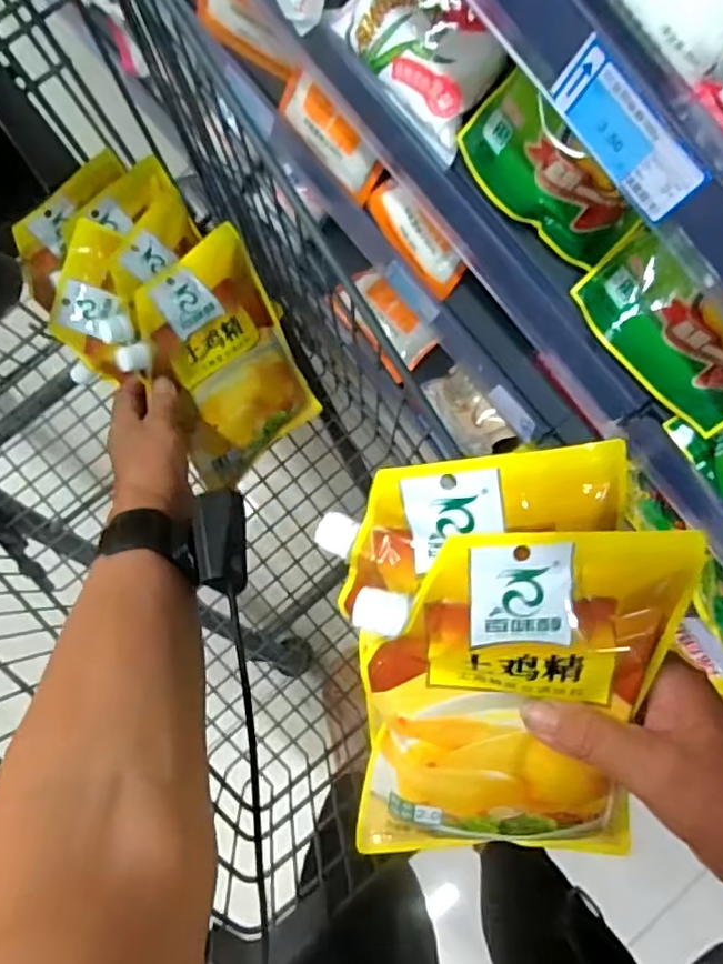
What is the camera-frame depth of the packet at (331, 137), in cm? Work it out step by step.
Opposite edges: (287, 82), (375, 186)
Actual size across the view: about 14.8 cm
Apparent size = sqrt((375 - 287)^2 + (186 - 82)^2) = 136 px
Focal length: about 640 px
Depth = focal length * actual size / apparent size = 640 * 14.8 / 136 = 69.6 cm
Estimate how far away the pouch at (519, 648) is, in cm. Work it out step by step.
Opposite edges: (360, 644), (674, 644)
Actual size across the view: about 15.9 cm
Apparent size = 674 - 360 = 314 px
Depth = focal length * actual size / apparent size = 640 * 15.9 / 314 = 32.4 cm
